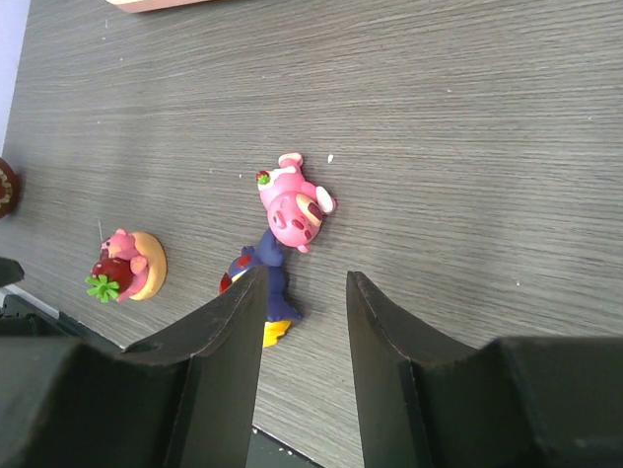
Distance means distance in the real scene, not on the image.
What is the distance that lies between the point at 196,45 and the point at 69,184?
23.7 centimetres

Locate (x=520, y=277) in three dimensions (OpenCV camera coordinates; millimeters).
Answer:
(102, 21, 187)

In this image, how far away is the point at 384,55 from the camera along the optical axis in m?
0.241

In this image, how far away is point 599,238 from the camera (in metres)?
0.172

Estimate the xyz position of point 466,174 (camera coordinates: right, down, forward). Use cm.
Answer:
(8.3, -3.2, 20.6)

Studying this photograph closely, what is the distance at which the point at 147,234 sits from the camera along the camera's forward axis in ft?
1.121

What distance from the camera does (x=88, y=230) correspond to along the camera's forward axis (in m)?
0.416

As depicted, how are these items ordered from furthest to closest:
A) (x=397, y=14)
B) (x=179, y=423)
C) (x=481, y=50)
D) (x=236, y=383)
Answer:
(x=397, y=14)
(x=481, y=50)
(x=236, y=383)
(x=179, y=423)

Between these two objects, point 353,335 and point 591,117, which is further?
point 591,117

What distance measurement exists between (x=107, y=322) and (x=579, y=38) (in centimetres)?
42.2

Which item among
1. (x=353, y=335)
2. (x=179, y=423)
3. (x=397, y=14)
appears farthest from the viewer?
(x=397, y=14)

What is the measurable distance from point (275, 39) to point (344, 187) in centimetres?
13.7

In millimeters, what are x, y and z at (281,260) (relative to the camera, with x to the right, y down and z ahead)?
(-19, 17, 245)

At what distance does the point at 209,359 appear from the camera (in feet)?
0.219

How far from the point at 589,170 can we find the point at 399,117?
0.335ft

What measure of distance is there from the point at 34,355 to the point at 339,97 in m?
0.248

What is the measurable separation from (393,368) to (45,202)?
1.785 ft

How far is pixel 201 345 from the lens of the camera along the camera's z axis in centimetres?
7.7

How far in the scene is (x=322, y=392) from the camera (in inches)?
9.44

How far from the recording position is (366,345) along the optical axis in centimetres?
9.7

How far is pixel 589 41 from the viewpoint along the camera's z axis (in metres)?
0.182

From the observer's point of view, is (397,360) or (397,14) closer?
(397,360)

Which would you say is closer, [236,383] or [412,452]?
[412,452]
